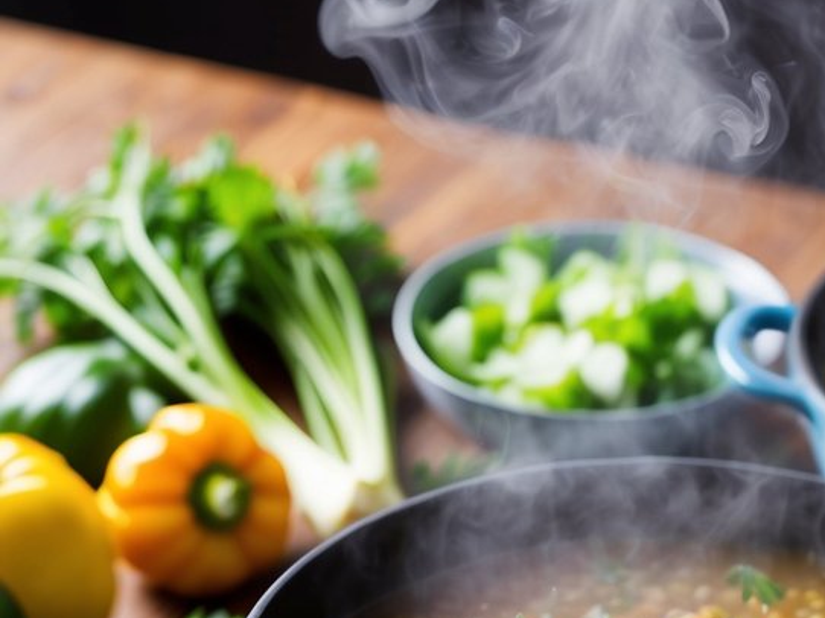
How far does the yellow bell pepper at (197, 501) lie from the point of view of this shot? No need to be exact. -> Somewhere near 132 cm.
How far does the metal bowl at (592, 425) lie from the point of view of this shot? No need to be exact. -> Somewhere near 140 cm.
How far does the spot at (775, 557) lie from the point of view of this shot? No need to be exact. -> Somewhere near 121 cm.
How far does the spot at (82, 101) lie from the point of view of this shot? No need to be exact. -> Somewhere near 176 cm.
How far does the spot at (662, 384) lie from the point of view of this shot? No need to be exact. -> Somewhere near 146 cm.
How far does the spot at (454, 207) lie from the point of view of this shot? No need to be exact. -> Somewhere near 166 cm.
